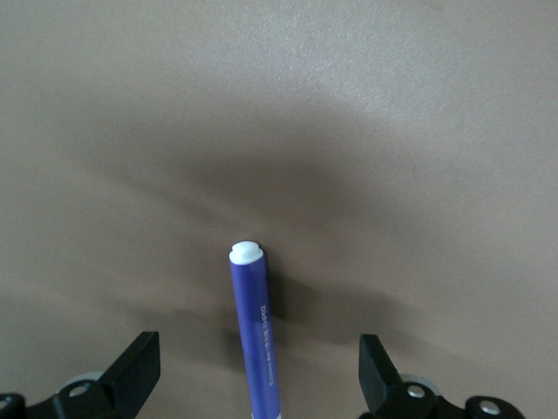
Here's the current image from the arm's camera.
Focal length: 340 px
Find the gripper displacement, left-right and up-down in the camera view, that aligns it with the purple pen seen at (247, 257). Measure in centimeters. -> It needs 0.5 cm left and 4.4 cm up.
